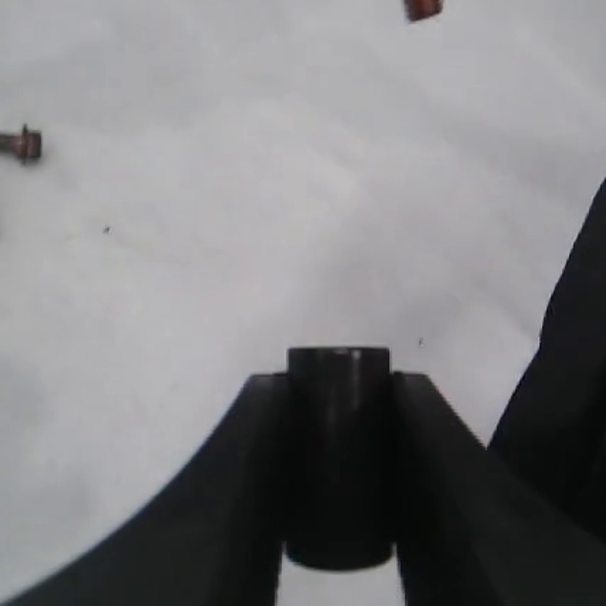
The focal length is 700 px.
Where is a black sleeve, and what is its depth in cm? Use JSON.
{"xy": [339, 497], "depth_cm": 10.5}
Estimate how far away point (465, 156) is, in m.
0.579
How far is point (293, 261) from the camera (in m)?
0.436
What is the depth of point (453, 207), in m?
0.537
